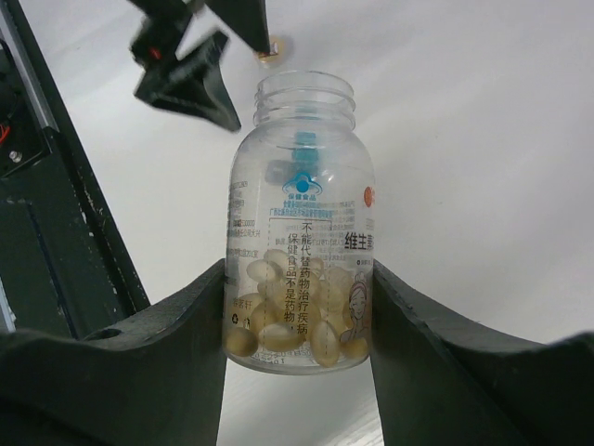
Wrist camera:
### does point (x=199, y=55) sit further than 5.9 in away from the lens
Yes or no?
Yes.

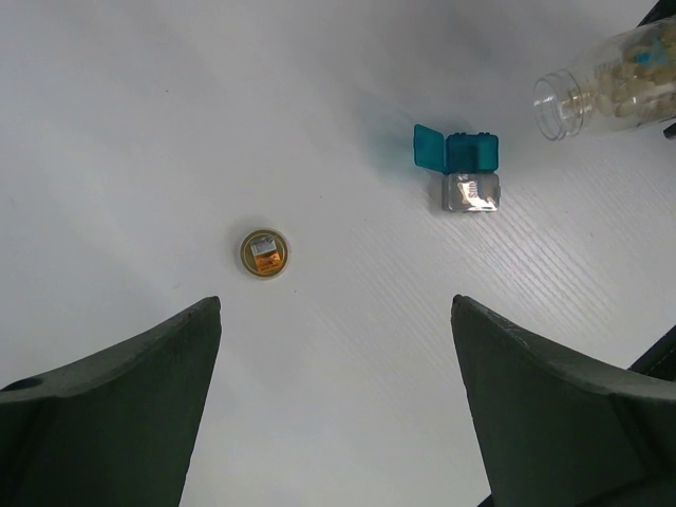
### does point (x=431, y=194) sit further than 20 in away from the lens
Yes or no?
No.

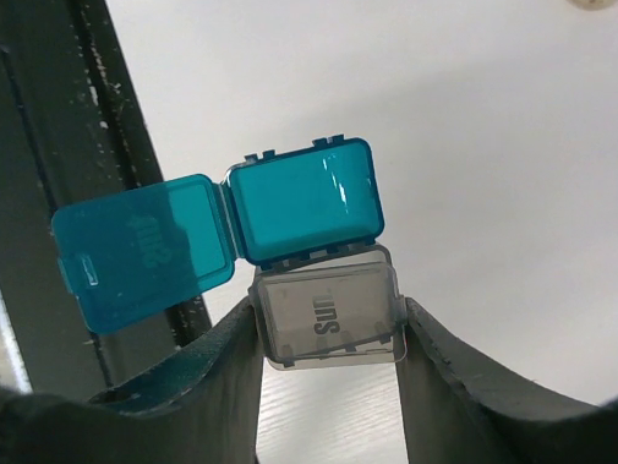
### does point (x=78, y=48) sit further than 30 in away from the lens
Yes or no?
No.

